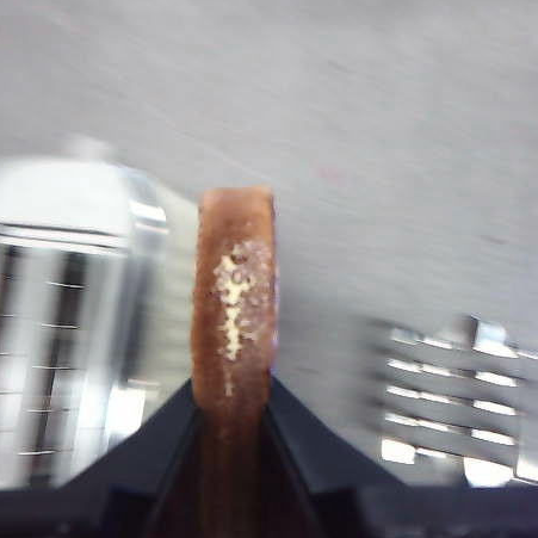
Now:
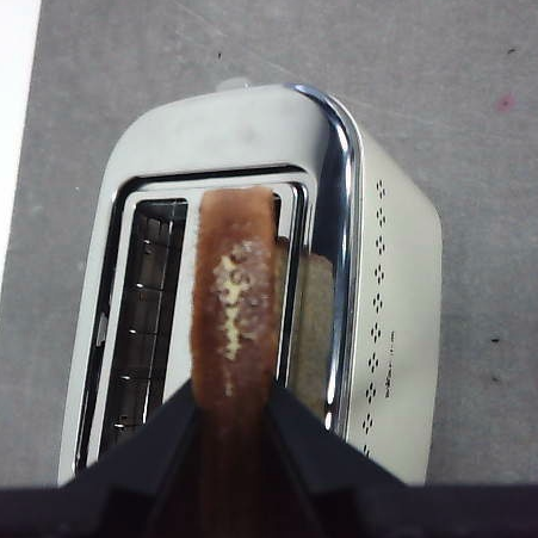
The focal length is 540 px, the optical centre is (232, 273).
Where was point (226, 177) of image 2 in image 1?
[56, 231]
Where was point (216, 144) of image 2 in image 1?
[52, 202]
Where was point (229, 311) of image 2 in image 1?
moved
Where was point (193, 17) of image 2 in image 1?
[88, 52]
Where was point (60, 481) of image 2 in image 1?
out of view
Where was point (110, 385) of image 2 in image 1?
out of view
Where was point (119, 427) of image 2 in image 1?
out of view
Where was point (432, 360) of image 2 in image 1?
hidden
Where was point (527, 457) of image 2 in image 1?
hidden
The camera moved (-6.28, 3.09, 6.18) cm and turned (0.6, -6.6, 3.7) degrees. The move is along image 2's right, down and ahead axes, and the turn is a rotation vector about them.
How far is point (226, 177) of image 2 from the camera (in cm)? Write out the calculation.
Match in image 1: (56, 231)
Lens distortion: small
Without the rotation = (56, 231) rotated by (-0.6, 6.6, -3.7) degrees = (121, 247)
Disparity in x = 121 - 226 = -105 px
Pixels from centre = 121 - 232 = -111 px
Depth = (focal length * move right - pixels from centre * move ahead) / disparity = (540 * (-6.28) - (-111) * 6.18) / (-105) = (-3391.2 - (-685.98)) / (-105) = -2705.22 / (-105) = 25.8 cm
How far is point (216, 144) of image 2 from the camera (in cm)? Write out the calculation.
Match in image 1: (52, 202)
Lens distortion: small
Without the rotation = (52, 202) rotated by (-0.6, 6.6, -3.7) degrees = (115, 219)
Disparity in x = 115 - 216 = -101 px
Pixels from centre = 115 - 232 = -117 px
Depth = (focal length * move right - pixels from centre * move ahead) / disparity = (540 * (-6.28) - (-117) * 6.18) / (-101) = (-3391.2 - (-723.06)) / (-101) = -2668.14 / (-101) = 26.4 cm
